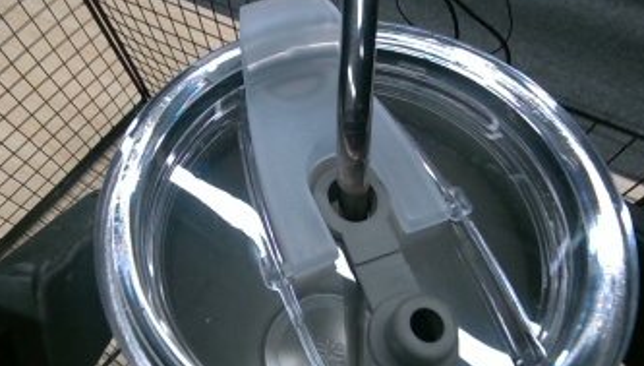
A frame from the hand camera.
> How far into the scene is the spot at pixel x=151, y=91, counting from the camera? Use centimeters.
Approx. 36.0 cm
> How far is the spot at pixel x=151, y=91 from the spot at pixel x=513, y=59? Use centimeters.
Approx. 109.8 cm
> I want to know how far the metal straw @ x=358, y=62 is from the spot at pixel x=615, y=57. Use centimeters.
Approx. 141.6 cm
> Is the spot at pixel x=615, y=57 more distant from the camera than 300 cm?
Nope
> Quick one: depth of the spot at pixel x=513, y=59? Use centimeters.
Approx. 117.7 cm
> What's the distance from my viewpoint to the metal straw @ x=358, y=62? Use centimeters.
Approx. 5.9 cm
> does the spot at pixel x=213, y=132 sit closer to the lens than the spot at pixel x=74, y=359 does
Nope
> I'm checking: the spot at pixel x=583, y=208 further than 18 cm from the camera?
Nope
